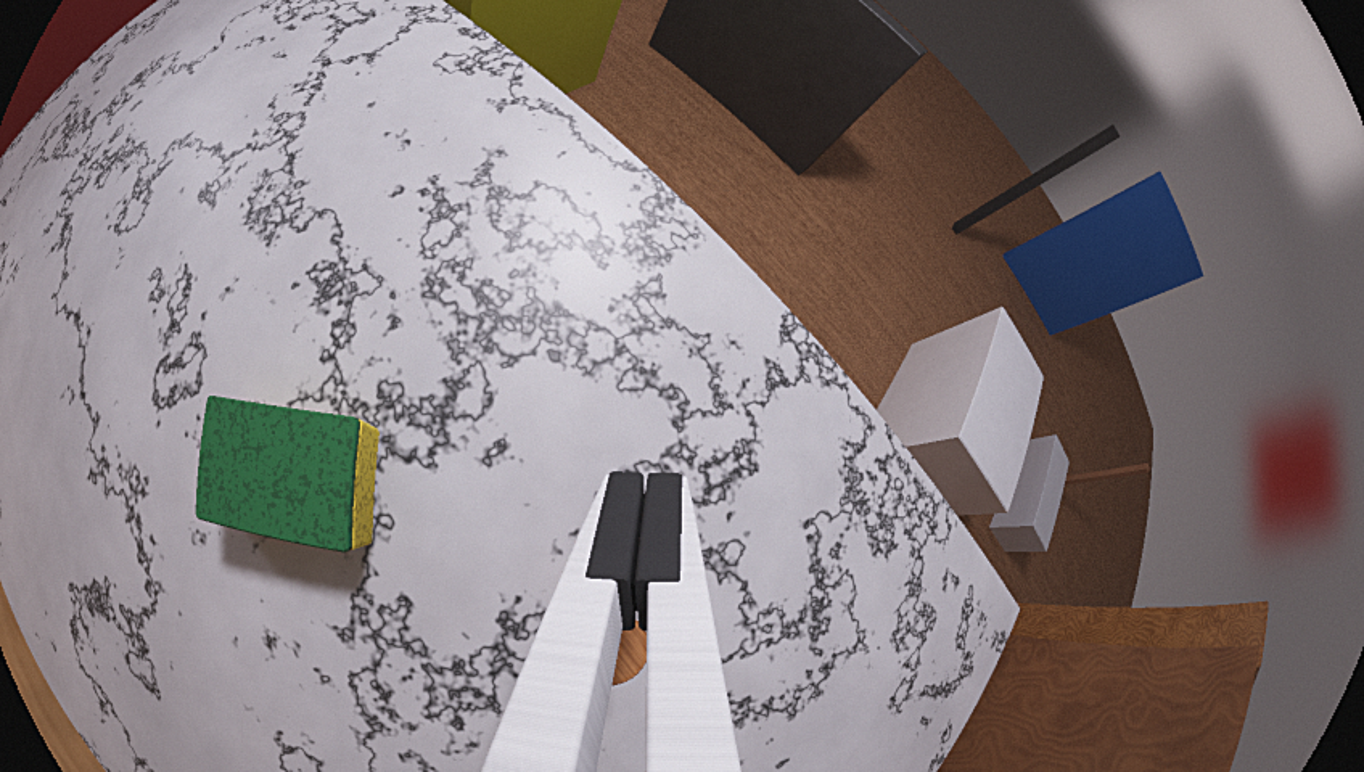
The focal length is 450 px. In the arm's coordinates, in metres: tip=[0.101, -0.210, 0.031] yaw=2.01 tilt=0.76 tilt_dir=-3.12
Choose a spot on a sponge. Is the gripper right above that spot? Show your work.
Sponge: at (287, 473)
Where the gripper would land if lowered vertically: (582, 496)
Gap right in the picture ≈ -0.151 m
Gap up in the picture ≈ -0.003 m
Picture right, in the arm's axes = (cos(yaw), sin(yaw)) = (cos(2.01), sin(2.01)) = (-0.425, 0.905)
Picture up, in the arm's axes = (-sin(yaw), cos(yaw)) = (-0.905, -0.425)
Move = gap right × picture right + gap up × picture up = -0.151 × (-0.425, 0.905) + (-0.003) × (-0.905, -0.425) = (0.067, -0.135) m
Target = tip + move = (0.101, -0.210) + (0.067, -0.135) = (0.168, -0.345) m
Length of the move = √(0.067² + (-0.135)²) = 0.151 m
Lined up (within 0.02 m)? 0.151 ≥ 0.02, so no
